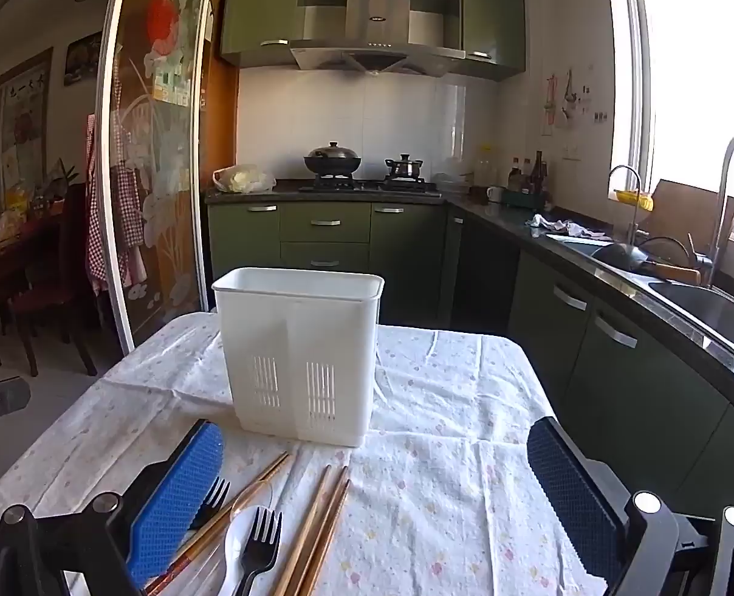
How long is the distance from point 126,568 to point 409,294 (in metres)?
2.07

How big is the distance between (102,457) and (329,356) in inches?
10.47

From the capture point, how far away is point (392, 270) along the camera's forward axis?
6.639ft

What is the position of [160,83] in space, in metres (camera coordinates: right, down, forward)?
(-0.850, -0.904, 1.195)

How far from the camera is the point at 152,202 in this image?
1.31 m

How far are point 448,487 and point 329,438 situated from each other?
123mm

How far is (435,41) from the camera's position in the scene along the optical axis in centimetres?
201.8

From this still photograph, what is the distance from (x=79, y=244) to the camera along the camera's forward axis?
135.4 cm

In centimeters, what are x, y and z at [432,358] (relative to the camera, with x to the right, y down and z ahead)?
(9.2, 8.5, 51.6)

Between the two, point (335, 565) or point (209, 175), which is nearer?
point (335, 565)

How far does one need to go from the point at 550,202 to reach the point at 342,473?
6.279 ft

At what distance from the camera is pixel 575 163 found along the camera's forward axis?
153.8 cm

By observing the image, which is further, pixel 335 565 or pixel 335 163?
pixel 335 163

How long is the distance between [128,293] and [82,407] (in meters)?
0.97

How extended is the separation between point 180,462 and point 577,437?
85.9cm

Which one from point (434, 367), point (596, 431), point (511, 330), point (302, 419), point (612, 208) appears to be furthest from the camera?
point (612, 208)

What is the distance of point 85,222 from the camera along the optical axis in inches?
52.60

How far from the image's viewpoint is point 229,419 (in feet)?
1.22

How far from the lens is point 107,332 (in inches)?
77.37

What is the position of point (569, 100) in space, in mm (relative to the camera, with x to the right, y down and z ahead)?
(1012, -1018, 1506)

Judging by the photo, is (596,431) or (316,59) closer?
(596,431)

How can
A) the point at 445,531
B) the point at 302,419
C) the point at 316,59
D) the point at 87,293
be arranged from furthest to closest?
the point at 316,59 > the point at 87,293 > the point at 302,419 > the point at 445,531

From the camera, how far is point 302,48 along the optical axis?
1.66m
